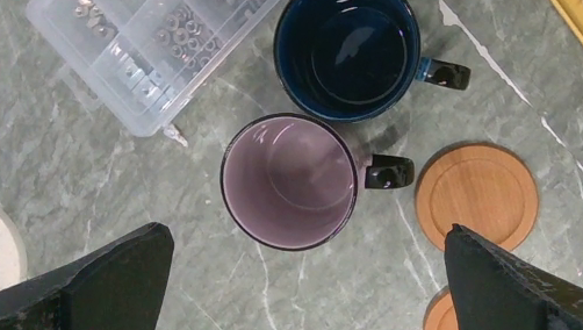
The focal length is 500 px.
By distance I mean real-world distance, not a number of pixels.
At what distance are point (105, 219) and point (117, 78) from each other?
0.447 ft

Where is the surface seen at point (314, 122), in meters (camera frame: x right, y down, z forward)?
(0.014, -0.026, 0.310)

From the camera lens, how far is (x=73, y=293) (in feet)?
0.311

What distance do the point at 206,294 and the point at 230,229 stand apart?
65 millimetres

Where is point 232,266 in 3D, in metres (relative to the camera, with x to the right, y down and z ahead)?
(-0.050, 0.087, 0.433)

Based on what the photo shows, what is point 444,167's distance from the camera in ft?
1.218

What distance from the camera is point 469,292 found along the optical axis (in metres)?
0.120

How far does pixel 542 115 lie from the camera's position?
355 millimetres

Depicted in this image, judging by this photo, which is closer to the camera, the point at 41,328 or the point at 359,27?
the point at 41,328

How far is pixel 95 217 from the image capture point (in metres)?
0.458

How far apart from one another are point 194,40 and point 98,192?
0.173m

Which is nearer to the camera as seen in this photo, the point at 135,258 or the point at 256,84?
the point at 135,258

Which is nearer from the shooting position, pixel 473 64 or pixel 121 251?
pixel 121 251

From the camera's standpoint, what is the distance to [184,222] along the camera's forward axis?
1.435 feet

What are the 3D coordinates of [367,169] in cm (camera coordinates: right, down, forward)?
(4.9, 0.3, 31.6)

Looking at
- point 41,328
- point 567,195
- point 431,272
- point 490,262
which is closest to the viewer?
point 41,328

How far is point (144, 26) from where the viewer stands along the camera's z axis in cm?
37.7

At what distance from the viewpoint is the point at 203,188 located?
0.428 metres

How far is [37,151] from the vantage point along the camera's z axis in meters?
0.462

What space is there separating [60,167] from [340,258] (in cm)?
26.1

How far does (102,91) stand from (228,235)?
151 mm

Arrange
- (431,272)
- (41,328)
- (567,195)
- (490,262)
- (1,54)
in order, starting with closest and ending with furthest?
(41,328) < (490,262) < (567,195) < (431,272) < (1,54)

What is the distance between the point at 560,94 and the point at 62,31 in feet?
1.223
